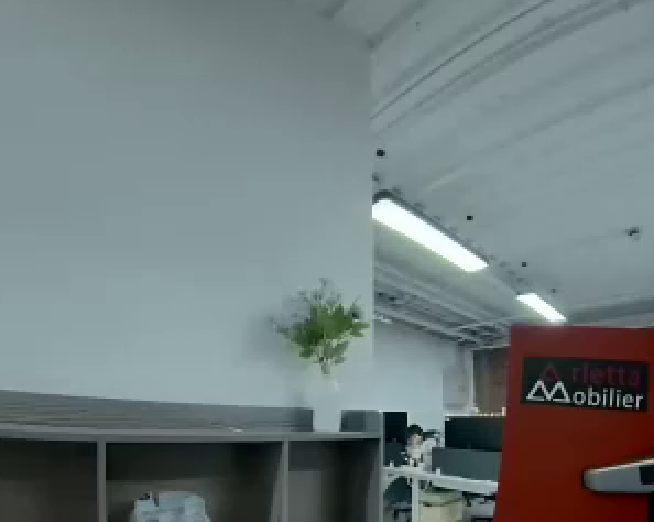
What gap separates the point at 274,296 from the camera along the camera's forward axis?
0.787 meters

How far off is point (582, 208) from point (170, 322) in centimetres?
300.9

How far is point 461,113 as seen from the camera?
1893 mm

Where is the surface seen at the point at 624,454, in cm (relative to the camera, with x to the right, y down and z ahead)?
(30.9, 17.4, 22.5)

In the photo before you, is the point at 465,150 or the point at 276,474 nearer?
the point at 276,474

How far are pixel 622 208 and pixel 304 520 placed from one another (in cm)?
317.6

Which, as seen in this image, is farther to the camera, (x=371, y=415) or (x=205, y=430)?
(x=371, y=415)

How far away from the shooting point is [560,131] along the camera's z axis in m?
1.846

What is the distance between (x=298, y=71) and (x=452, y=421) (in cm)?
286.8

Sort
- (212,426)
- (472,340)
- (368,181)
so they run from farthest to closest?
(472,340), (368,181), (212,426)

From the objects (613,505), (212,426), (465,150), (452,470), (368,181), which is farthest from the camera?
(452,470)

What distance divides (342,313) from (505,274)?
346.4cm

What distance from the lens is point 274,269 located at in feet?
2.665

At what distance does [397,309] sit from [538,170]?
2703mm

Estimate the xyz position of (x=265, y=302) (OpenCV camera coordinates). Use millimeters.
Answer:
(-142, 92, 765)

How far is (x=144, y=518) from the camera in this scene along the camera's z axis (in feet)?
1.278

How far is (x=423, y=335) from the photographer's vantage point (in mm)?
4922

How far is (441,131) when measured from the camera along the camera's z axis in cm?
203.1

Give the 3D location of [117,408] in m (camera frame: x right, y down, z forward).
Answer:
(-0.373, 0.232, 0.493)

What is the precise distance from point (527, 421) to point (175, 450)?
23.49 inches

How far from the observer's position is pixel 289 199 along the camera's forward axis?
92.1cm

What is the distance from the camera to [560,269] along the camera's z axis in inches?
130.63
